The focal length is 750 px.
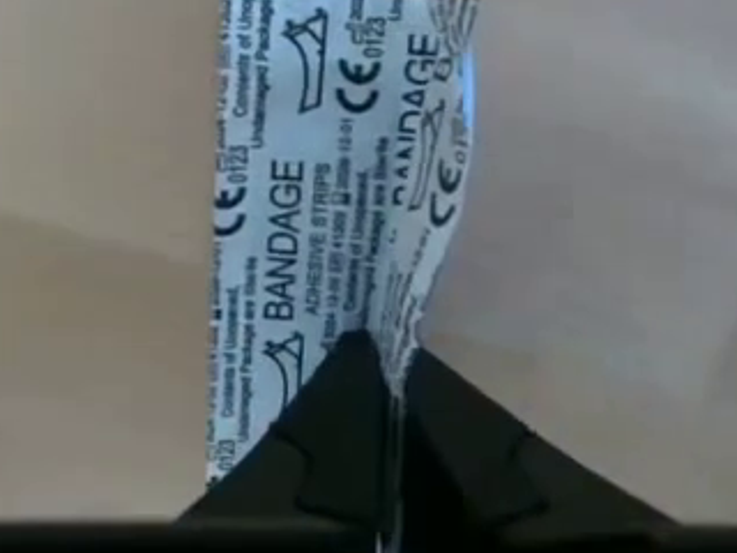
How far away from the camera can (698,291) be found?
11.0 centimetres

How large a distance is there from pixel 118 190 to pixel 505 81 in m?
0.052

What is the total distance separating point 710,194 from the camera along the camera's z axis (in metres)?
0.105

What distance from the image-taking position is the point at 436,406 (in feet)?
0.271

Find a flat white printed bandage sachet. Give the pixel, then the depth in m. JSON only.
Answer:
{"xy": [339, 132], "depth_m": 0.095}

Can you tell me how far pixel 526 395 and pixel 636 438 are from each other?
0.019m

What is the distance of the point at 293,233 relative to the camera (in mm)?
99

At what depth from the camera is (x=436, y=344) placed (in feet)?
0.356

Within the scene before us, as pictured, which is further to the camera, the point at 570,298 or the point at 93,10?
the point at 570,298

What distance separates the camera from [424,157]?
9.5 cm

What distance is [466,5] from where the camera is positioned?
91 mm

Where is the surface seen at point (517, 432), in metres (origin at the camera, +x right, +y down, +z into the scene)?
(0.015, 0.016, 0.078)

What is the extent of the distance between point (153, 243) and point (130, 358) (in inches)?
0.69

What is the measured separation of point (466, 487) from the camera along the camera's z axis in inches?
2.64

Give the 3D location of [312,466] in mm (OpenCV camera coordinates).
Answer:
(-5, 17, 67)
